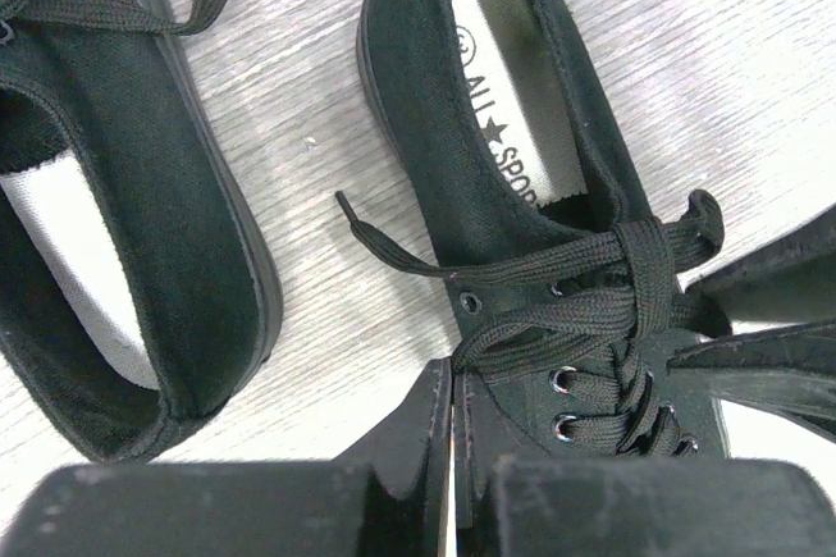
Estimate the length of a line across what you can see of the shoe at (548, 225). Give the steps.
Actual size ≈ 11.4 cm
Edge pixels: (352, 230), (722, 222)
Apparent size = √((722 − 352)² + (230 − 222)²) = 370 px
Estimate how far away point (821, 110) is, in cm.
21.9
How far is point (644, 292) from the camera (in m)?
0.14
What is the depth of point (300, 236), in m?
0.19
